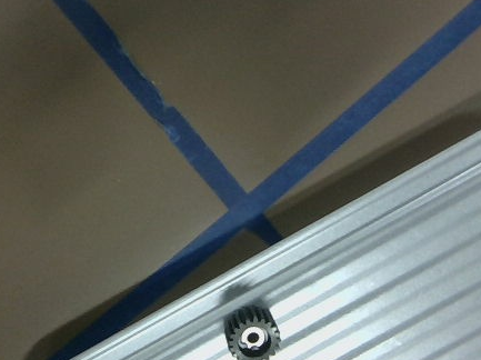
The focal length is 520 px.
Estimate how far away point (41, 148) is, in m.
0.204
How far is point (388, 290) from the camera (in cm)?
22.2
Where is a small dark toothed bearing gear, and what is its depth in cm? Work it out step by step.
Location: (251, 328)
Edge pixels: (237, 310), (265, 359)
Apparent size = √((265 − 237)² + (359 − 310)²) = 56 px
Actual size ≈ 2.2 cm
Depth = focal length × actual size ÷ apparent size = 520 × 2.2 ÷ 56 = 20.4 cm
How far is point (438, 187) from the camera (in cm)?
21.5
